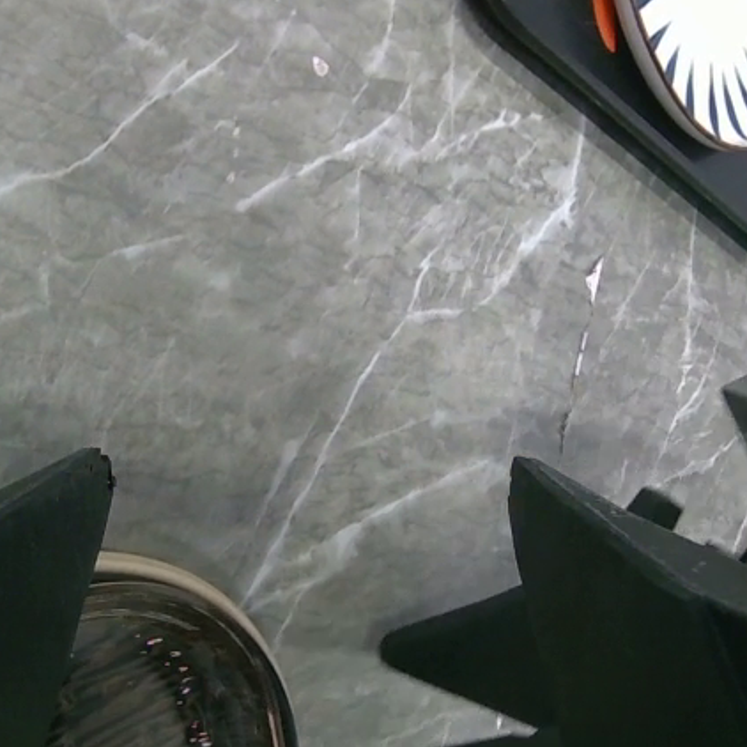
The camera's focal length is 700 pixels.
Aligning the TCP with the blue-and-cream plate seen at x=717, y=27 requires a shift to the right.
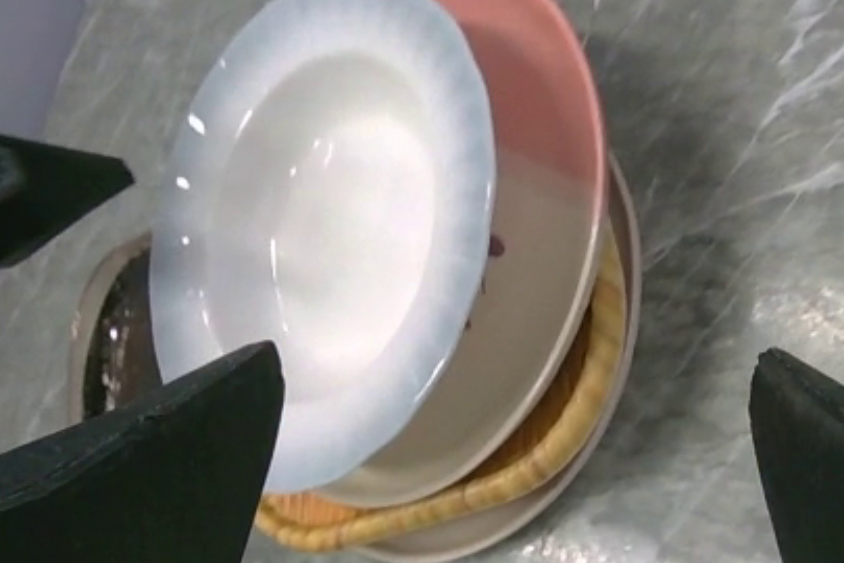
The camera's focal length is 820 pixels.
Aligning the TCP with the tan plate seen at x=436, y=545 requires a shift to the left.
